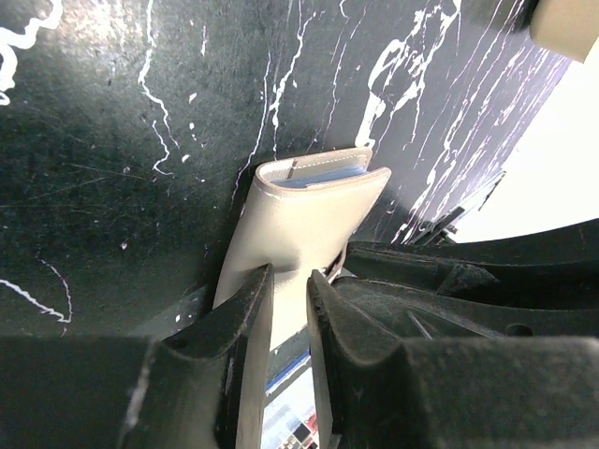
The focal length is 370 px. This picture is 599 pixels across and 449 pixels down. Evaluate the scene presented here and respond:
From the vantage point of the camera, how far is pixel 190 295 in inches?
5.47

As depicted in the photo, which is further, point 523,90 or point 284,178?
point 523,90

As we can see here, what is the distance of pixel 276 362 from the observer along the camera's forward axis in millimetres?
300

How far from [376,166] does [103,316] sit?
14.9cm

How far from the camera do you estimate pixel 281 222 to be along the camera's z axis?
12.3 centimetres

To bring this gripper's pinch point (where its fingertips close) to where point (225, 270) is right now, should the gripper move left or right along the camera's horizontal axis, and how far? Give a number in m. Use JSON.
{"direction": "left", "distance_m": 0.024}

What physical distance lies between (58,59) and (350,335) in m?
0.076

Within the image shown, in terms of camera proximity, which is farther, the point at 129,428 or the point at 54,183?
the point at 54,183

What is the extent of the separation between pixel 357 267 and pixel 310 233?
2.45 inches

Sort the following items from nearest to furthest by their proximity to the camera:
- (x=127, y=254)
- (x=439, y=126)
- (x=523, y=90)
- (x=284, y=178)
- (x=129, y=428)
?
1. (x=129, y=428)
2. (x=127, y=254)
3. (x=284, y=178)
4. (x=439, y=126)
5. (x=523, y=90)

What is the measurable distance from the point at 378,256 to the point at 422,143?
0.096 meters

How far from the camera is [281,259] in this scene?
14.0 centimetres

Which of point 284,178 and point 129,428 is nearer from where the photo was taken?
point 129,428

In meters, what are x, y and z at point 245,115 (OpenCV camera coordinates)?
(-0.013, -0.032, 0.104)

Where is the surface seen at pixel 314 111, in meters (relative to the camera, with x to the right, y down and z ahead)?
(0.008, -0.040, 0.128)

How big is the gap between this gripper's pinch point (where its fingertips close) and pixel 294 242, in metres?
0.019

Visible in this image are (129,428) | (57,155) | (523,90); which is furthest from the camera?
(523,90)

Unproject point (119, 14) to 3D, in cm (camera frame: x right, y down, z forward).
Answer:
(-3.1, -3.8, 6.5)

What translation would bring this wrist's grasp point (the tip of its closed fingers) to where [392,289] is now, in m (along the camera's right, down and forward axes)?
(0.048, 0.010, 0.020)

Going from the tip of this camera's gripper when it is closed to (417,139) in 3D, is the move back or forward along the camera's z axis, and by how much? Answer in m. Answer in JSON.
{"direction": "forward", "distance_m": 0.074}

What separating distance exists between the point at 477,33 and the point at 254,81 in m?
0.158

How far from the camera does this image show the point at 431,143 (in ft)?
0.822

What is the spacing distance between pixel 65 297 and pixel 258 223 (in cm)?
5.9

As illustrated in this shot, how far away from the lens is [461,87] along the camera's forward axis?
0.226 meters

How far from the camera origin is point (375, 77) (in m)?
0.143

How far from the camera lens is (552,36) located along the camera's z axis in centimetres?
23.4

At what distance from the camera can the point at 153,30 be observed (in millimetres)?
71
